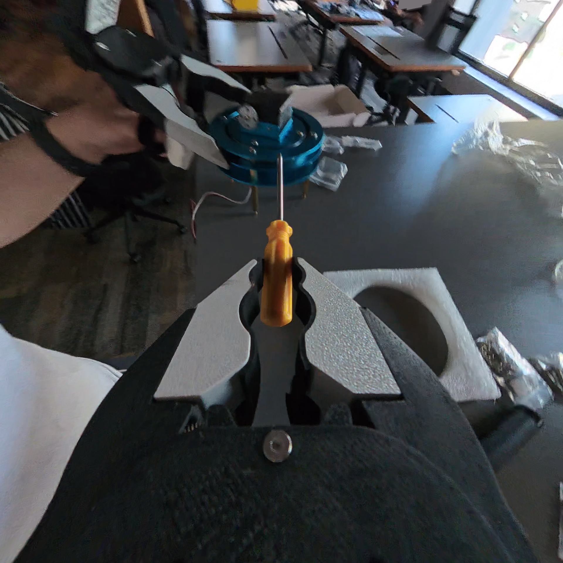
### Give me the range from the camera to the blue turntable @ (268, 152).
8.8 inches

### Give me the range from the camera to the orange-handled screwdriver @ (275, 283).
5.2 inches

### Give me the range from the camera to the spot at (244, 106).
8.6 inches

### Give me the range from the camera to the spot at (453, 23).
85.1 inches

### Give me the range from the camera to the spot at (482, 275).
9.9 inches

### Give me the range from the camera to the spot at (457, 264).
10.2 inches

### The spot at (460, 41) or the spot at (556, 55), which one's closer?
the spot at (460, 41)

### Let me know the depth of the spot at (409, 339).
8.2 inches

